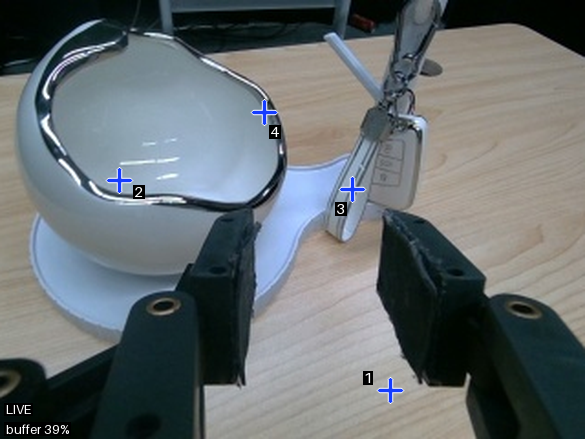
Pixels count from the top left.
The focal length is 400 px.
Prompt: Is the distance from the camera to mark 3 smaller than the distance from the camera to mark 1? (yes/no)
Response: No.

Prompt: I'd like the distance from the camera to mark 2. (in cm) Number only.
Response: 23.5

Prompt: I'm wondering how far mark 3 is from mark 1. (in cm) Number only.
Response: 11.9

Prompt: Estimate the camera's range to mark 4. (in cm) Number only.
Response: 23.4

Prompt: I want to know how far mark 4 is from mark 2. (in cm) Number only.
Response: 9.6

